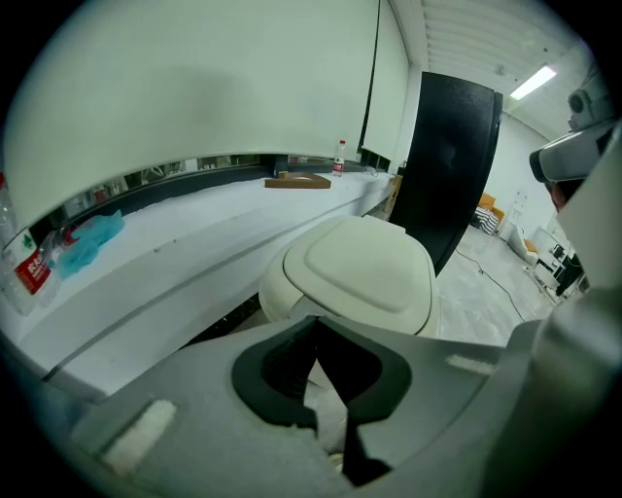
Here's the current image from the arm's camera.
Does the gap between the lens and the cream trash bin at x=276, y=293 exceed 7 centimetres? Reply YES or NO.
YES
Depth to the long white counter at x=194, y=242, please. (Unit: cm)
22.9 centimetres or so.
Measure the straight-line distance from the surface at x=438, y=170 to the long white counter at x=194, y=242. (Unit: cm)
About 95.1 centimetres apart.
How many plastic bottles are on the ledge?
Two bottles
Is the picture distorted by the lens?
Yes, it has a strong fisheye curve with dark corners.
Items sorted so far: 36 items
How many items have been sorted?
36 items
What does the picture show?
A gripper faces a cream lidded bin beside a white window ledge holding bottles, a blue crumpled item and a brown object, with a tall black object behind.
